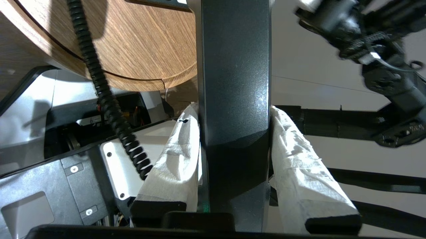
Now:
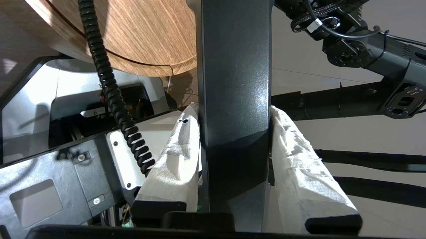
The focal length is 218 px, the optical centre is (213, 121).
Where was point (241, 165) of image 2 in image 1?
moved
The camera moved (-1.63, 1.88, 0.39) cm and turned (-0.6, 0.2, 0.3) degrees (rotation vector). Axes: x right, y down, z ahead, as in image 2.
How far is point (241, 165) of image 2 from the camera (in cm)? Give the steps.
Match in image 1: it moved, so can't triangulate
Estimated depth ≈ 12.4 cm
